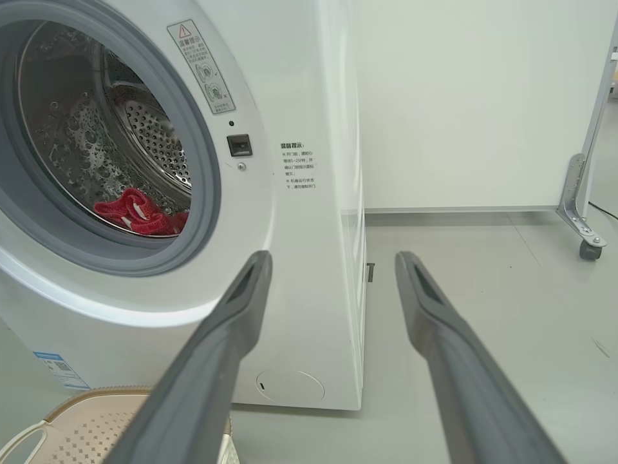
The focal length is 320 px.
How far from the camera would you say point <326, 104> is, in m? Digits only.
Answer: 0.259
What's the range from the camera to point <296, 162>, in m? Digits only.
Answer: 0.287
What's the z-distance of point <112, 119> from the camera, in m? Digits only.
Answer: 0.662
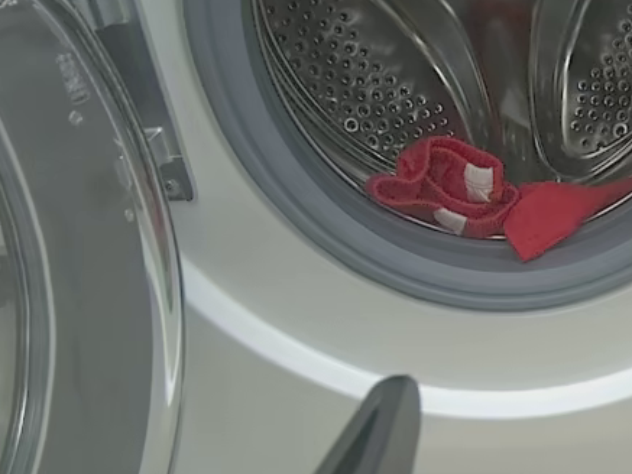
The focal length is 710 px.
How far from the camera would you say point <90, 389> is, in m? Digits only.
Answer: 0.317
What's the range from the camera to point <436, 454>, in m? Digits only.
Answer: 0.473
What's the z-distance of point <467, 191> from the camera, in m? Digits only.
Answer: 0.488
